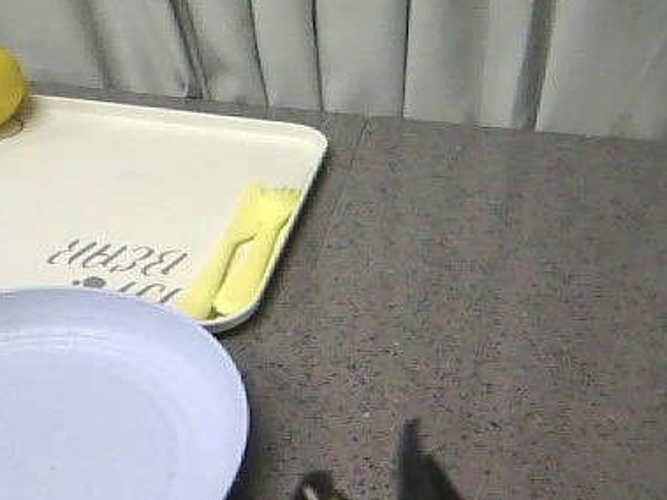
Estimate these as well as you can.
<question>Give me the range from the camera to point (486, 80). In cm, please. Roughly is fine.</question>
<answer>73 cm, roughly.</answer>
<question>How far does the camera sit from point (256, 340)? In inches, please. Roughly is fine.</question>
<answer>Maybe 20 in.</answer>
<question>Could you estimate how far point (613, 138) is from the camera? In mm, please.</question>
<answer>The depth is 718 mm.</answer>
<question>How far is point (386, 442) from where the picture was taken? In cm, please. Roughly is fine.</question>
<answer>About 43 cm.</answer>
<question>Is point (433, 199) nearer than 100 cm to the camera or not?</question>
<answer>yes</answer>
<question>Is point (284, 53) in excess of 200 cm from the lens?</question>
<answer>no</answer>
